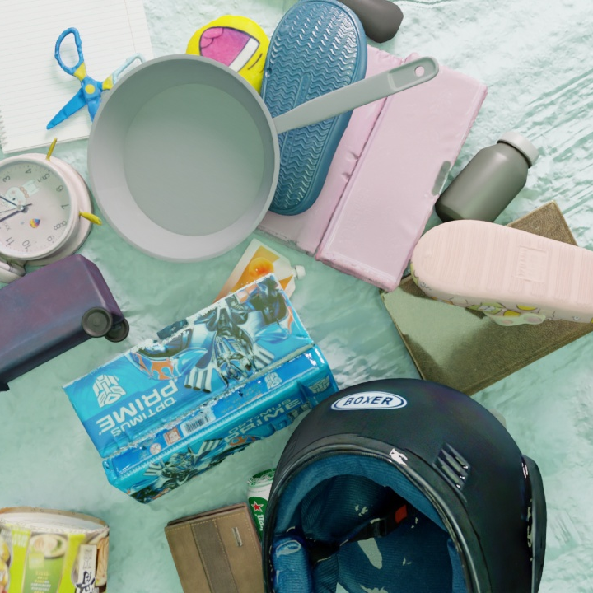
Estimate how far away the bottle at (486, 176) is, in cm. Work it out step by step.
Opposite edges: (520, 134), (443, 222)
True size ≈ 12.1 cm
Size in the image = √((520 − 443)² + (222 − 134)²) = 117 px
Focal length ≈ 760 px
Depth = focal length × true size ÷ size in the image = 760 × 12.1 ÷ 117 = 78.6 cm
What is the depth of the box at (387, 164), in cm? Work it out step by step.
Opposite edges: (441, 65), (343, 271)
True size ≈ 23.3 cm
Size in the image = √((441 − 343)² + (271 − 65)²) = 228 px
Depth = focal length × true size ÷ size in the image = 760 × 23.3 ÷ 228 = 77.7 cm
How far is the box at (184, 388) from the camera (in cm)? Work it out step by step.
Opposite edges: (97, 449), (307, 331)
True size ≈ 24.0 cm
Size in the image = √((307 − 97)² + (449 − 331)²) = 241 px
Depth = focal length × true size ÷ size in the image = 760 × 24.0 ÷ 241 = 75.7 cm
